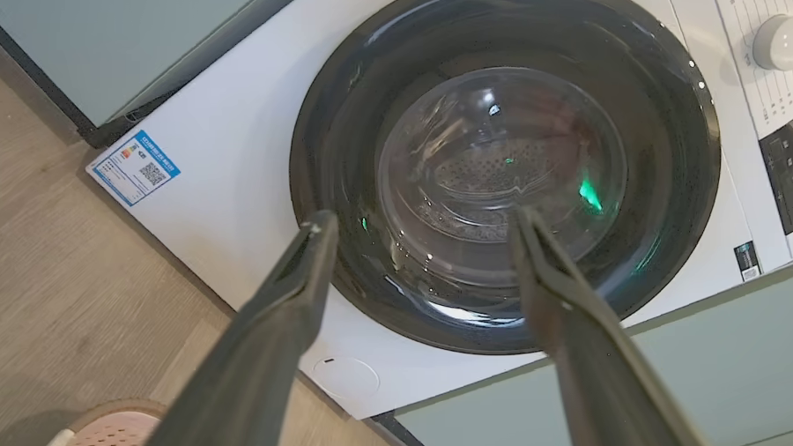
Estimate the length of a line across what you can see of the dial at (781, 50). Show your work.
True size ~ 5.6 cm
Opposite edges: (780, 71), (785, 14)
Size in the image = sqrt((785 - 780)**2 + (71 - 14)**2) = 57 px
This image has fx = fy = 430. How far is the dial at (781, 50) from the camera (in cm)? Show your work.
Distance from the camera = focal length * true size / size in the image = 430 * 5.6 / 57 = 42.2 cm
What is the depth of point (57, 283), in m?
0.494
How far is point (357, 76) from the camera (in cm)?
44.1
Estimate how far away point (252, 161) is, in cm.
52.4
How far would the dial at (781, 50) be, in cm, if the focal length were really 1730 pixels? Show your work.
Distance from the camera = focal length * true size / size in the image = 1730 * 5.6 / 57 = 170.0 cm
